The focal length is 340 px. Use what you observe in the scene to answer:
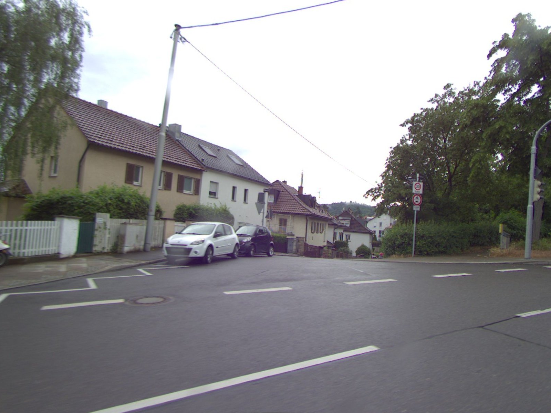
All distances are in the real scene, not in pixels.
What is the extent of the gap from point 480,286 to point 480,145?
37.7 feet

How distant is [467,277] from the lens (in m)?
8.68

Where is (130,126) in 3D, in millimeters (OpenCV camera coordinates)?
(-9190, -4838, 21389)

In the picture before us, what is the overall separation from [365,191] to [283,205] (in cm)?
1470

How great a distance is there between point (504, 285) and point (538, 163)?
1174 cm

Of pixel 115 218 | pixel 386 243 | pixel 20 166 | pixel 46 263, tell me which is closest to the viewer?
pixel 46 263

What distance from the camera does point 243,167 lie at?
94.2 feet

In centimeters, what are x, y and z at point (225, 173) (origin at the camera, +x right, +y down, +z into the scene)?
(-370, -237, 2504)

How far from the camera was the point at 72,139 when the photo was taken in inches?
668

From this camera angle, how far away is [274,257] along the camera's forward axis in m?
14.8

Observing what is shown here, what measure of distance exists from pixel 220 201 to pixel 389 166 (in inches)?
484

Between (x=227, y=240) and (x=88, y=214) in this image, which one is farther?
(x=227, y=240)

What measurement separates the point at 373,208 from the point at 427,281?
14907 millimetres

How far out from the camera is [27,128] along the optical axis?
11372 mm

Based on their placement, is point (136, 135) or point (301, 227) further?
point (301, 227)

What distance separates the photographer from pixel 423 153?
21097mm

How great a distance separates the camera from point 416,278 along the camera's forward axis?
8319 mm

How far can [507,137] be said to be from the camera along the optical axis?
16625mm

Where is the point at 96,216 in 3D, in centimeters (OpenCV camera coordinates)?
(-636, 34, 1200)

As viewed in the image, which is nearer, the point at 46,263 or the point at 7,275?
the point at 7,275

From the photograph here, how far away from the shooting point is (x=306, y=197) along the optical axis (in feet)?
130

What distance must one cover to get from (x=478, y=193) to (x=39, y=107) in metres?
22.5

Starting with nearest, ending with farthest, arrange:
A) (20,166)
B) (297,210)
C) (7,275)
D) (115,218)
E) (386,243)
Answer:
(7,275), (20,166), (115,218), (386,243), (297,210)
